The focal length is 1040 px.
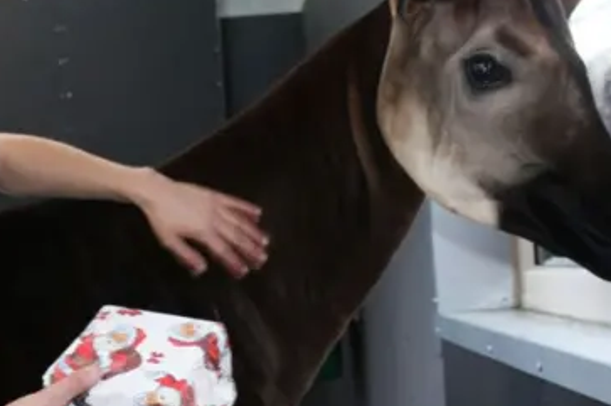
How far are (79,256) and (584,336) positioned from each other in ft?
2.19

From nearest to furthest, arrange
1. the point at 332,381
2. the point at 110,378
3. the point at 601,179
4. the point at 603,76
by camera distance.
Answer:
the point at 110,378
the point at 601,179
the point at 603,76
the point at 332,381

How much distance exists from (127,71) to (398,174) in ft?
7.01

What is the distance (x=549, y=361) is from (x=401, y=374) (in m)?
0.94

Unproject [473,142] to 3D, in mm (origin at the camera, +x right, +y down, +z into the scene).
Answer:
(190, -69, 1191)

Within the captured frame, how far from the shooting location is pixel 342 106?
1.31 m

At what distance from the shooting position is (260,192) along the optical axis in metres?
1.30

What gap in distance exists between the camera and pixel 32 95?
3.30m

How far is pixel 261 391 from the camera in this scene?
1.27 metres

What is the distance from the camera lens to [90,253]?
126 centimetres

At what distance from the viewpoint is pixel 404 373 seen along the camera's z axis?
2230mm

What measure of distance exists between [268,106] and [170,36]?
6.67ft

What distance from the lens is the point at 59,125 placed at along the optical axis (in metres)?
3.29

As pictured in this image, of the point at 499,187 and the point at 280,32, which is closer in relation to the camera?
the point at 499,187

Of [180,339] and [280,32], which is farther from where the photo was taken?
[280,32]

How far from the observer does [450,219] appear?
182cm

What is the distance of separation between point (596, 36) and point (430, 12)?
18.1 inches

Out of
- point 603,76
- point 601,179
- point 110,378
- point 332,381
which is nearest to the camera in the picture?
point 110,378

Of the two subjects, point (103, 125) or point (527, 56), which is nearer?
point (527, 56)

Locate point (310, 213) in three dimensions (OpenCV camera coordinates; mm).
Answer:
(6, 13, 1312)

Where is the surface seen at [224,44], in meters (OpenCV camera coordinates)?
(-0.28, -0.54, 3.51)

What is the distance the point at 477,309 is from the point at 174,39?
1.77 meters

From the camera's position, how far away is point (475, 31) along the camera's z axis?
1200mm
